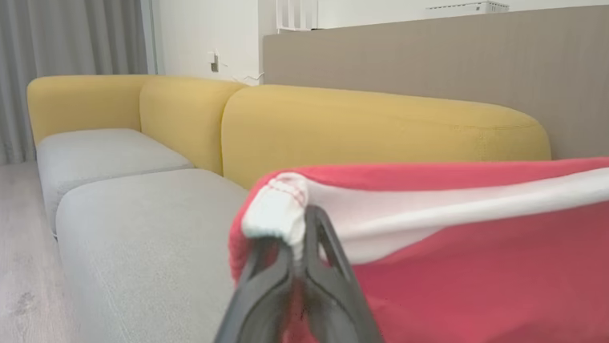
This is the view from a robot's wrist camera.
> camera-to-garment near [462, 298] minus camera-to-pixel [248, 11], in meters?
-1.72 m
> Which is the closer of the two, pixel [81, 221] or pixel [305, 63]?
pixel [81, 221]
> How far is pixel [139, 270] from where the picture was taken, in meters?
0.76 m
